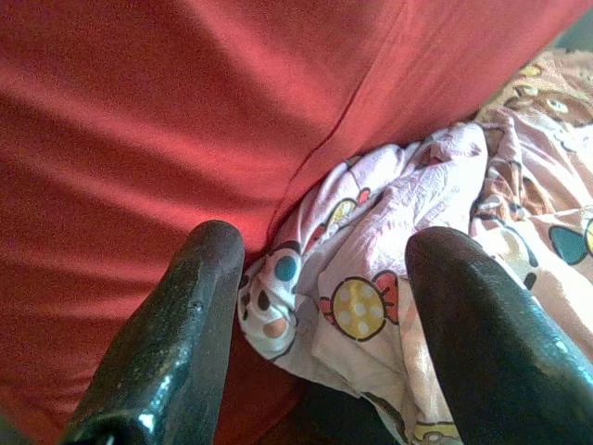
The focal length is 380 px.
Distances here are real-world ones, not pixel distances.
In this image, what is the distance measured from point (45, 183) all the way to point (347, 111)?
0.662 feet

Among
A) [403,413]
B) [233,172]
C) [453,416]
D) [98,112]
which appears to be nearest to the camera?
[453,416]

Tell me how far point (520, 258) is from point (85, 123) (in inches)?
18.03

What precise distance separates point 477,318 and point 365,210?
0.417 meters

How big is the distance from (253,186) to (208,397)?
217 mm

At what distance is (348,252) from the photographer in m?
0.444

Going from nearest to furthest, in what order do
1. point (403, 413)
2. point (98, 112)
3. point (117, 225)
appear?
point (98, 112) < point (117, 225) < point (403, 413)

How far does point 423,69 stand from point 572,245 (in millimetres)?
298

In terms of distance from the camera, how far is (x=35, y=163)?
0.459ft

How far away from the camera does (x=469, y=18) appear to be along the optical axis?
32.5 cm

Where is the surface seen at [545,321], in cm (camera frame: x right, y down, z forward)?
(4.1, 1.6, 6.1)

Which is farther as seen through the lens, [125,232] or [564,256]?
[564,256]

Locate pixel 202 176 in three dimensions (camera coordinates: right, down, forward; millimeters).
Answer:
(-54, -27, 211)

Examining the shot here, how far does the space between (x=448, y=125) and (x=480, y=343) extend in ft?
2.280

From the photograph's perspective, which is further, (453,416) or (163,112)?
(163,112)

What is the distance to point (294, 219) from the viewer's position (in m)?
0.449

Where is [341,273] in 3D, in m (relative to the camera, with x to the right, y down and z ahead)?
(0.051, 0.058, 0.438)

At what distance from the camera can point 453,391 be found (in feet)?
0.252

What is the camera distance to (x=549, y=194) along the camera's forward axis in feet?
2.001

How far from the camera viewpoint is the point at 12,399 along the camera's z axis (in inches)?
12.03

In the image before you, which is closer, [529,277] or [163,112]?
[163,112]

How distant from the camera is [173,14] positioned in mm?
125

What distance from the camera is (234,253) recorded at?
0.093 m
